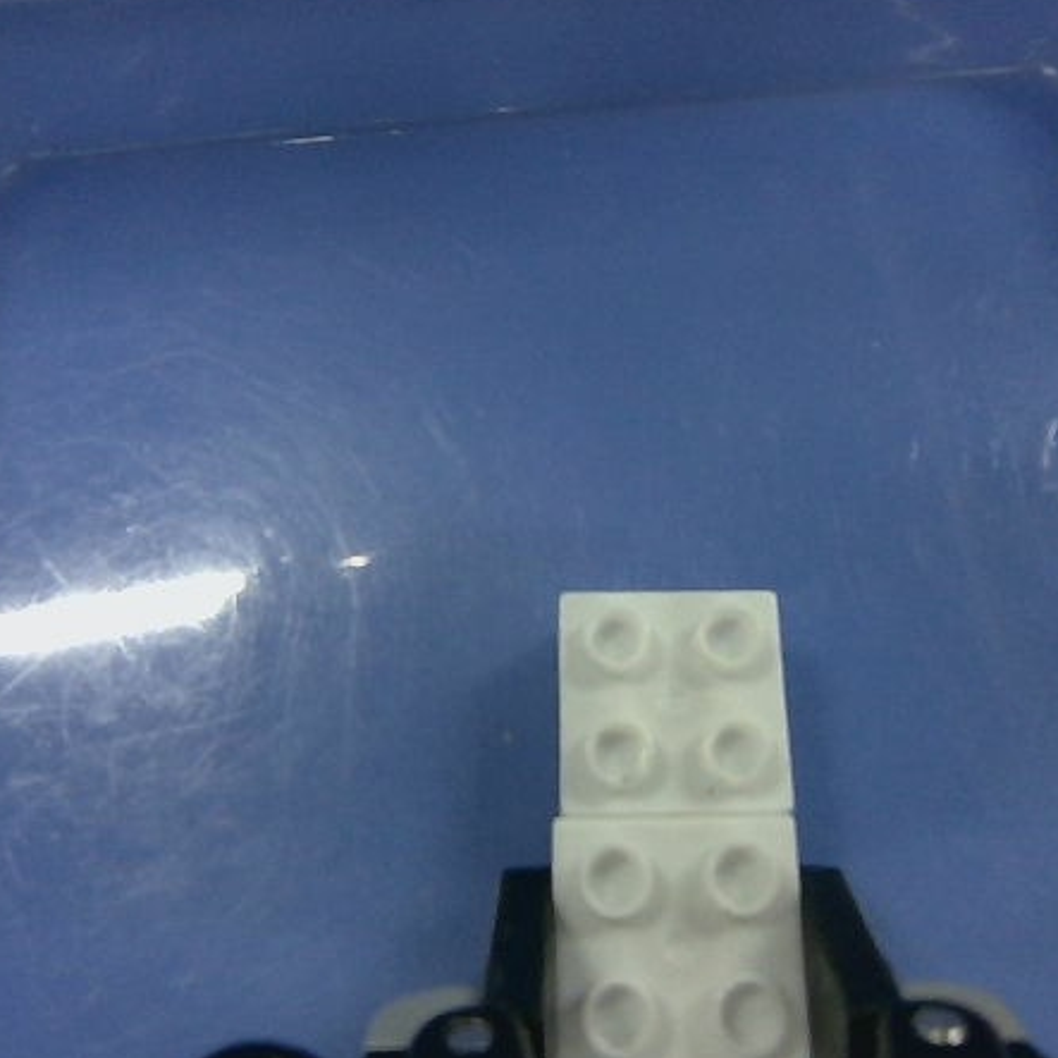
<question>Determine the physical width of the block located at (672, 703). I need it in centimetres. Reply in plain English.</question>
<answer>Something like 3.1 centimetres.</answer>
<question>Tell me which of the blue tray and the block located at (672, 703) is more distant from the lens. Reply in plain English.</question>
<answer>I'd go with the blue tray.</answer>
